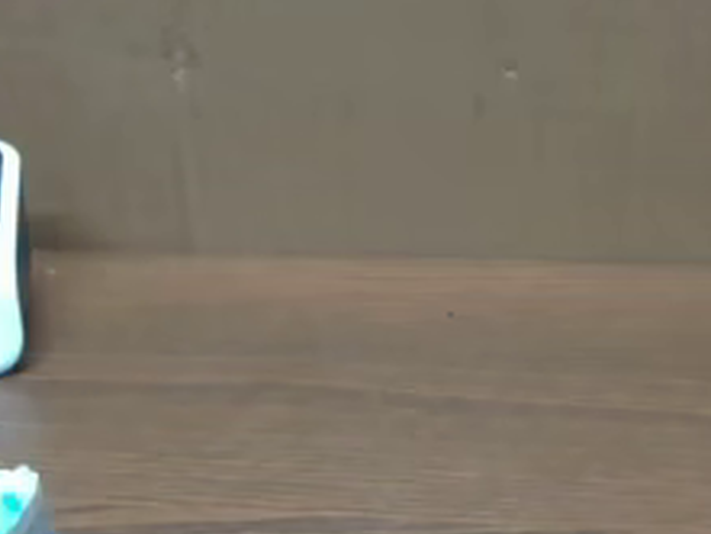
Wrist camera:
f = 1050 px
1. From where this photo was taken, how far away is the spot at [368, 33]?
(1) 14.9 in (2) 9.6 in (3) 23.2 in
(3) 23.2 in
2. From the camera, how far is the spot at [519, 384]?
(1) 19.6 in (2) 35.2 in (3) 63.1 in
(1) 19.6 in
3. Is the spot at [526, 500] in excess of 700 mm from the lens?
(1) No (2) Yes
(1) No
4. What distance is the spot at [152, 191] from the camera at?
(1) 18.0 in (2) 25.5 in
(2) 25.5 in
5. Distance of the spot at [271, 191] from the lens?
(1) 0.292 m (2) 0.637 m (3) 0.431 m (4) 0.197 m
(2) 0.637 m
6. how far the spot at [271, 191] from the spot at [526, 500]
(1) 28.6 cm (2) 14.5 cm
(1) 28.6 cm
